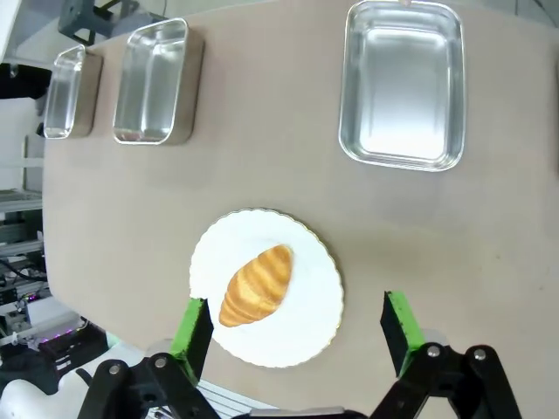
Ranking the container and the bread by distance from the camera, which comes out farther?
bread
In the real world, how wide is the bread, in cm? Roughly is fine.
7
